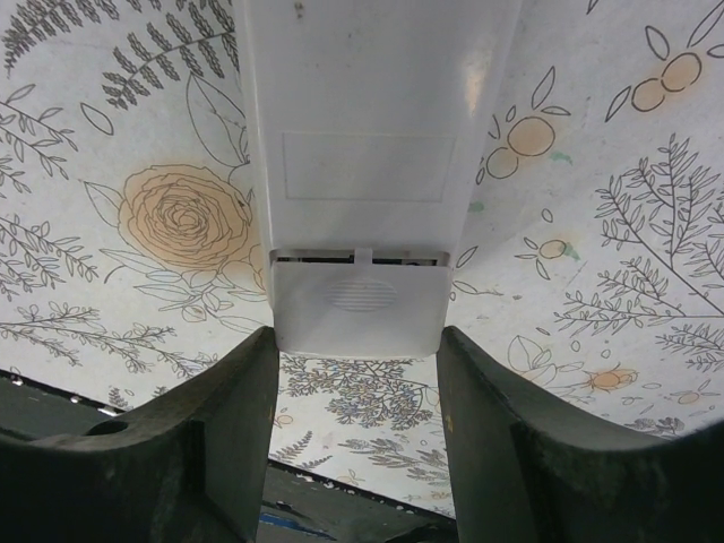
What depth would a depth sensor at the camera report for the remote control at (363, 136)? 104 mm
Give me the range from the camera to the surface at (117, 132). 123 mm
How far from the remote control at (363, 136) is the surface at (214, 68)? 40 mm
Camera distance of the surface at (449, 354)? 128 mm
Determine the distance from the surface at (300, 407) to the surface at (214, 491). 136 mm
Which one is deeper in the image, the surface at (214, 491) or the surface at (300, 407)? The surface at (300, 407)
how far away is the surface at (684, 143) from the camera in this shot 131 mm
